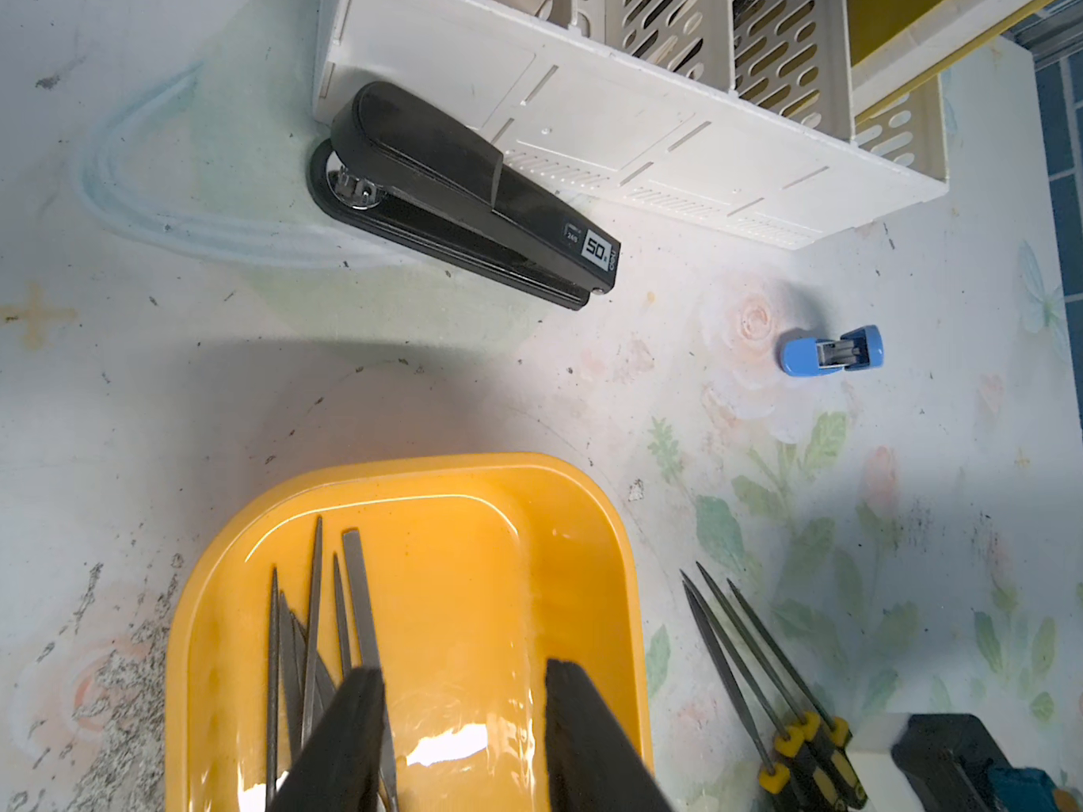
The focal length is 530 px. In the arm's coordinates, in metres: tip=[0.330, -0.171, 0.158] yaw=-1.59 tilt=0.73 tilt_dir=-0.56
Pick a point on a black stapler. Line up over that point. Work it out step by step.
Black stapler: pixel (403, 176)
Spot straight below the gripper: (322, 544)
Error right in the image ≈ 0.017 m
Error up in the image ≈ 0.135 m
Image right, in the arm's axes = (cos(yaw), sin(yaw)) = (cos(-1.59), sin(-1.59)) = (-0.019, -1.000)
Image up, in the arm's axes = (-sin(yaw), cos(yaw)) = (1.000, -0.019)
Move = error right · image right + error up · image up = 0.017 · (-0.019, -1.000) + 0.135 · (1.000, -0.019) = (0.135, -0.020) m
Goal = tip + move = (0.330, -0.171) + (0.135, -0.020) = (0.465, -0.191) m
Length of the move = √(0.135² + (-0.020)²) = 0.136 m
Lined up to begin with (within 0.02 m)? 0.136 ≥ 0.02, so no
